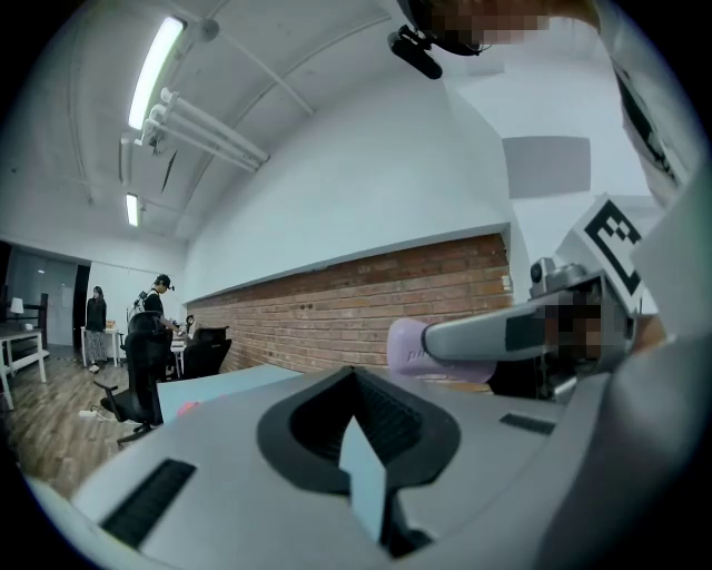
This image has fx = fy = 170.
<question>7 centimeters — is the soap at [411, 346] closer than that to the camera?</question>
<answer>no</answer>
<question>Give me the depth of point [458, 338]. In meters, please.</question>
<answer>roughly 0.090 meters</answer>
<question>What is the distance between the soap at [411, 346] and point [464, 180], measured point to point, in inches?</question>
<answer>roughly 30.9 inches</answer>
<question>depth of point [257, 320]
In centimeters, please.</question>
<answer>roughly 134.8 centimeters</answer>
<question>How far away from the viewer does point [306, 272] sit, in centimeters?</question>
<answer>roughly 111.2 centimeters</answer>
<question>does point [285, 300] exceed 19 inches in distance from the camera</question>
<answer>yes</answer>
